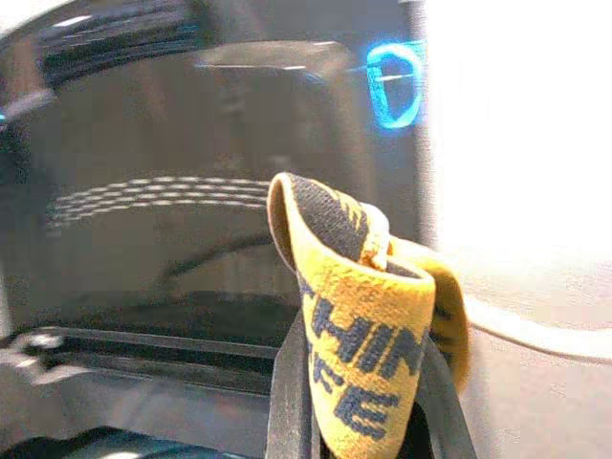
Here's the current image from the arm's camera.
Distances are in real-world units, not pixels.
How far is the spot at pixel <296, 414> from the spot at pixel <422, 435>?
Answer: Roughly 2.2 cm
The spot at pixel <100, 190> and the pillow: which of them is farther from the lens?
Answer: No pillow visible
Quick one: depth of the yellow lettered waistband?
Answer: Roughly 5.6 cm
